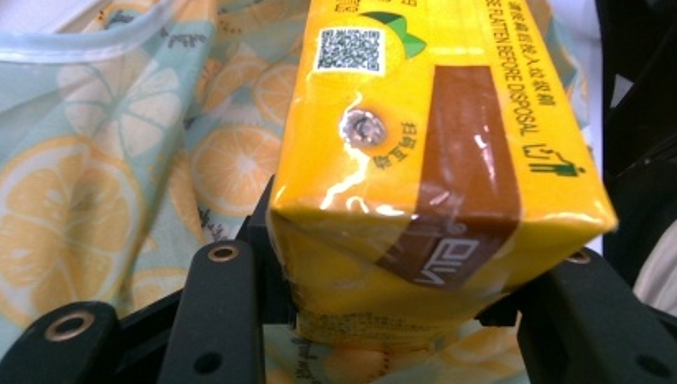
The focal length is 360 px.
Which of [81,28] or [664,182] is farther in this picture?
[664,182]

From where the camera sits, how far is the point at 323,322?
0.086m

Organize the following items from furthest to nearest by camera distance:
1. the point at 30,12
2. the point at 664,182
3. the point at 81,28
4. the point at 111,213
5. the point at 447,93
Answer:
the point at 664,182 → the point at 30,12 → the point at 81,28 → the point at 111,213 → the point at 447,93

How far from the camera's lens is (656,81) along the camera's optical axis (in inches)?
13.22

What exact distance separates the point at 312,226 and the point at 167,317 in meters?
0.041

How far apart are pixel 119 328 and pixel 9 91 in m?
0.070

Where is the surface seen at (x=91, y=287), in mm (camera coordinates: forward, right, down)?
(93, -64, 25)

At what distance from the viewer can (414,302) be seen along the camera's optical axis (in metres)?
0.073

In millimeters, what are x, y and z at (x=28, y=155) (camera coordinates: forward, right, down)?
(87, -76, -9)

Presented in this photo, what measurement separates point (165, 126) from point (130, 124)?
10mm

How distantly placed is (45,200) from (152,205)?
2.6 cm

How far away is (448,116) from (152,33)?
0.362ft

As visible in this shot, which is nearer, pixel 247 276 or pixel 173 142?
pixel 247 276

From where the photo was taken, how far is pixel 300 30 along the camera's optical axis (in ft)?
0.651

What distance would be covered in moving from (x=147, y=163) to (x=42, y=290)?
41 millimetres

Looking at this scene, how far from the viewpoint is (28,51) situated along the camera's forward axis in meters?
0.090

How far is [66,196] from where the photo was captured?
0.299 ft

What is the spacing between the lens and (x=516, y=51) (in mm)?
67

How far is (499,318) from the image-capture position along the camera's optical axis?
8.2 cm

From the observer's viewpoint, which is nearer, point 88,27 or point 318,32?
point 318,32

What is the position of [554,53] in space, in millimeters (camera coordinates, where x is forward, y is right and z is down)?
(189, 115, -74)

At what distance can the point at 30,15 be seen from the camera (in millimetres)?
185

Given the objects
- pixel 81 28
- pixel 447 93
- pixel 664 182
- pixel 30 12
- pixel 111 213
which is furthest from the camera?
pixel 664 182
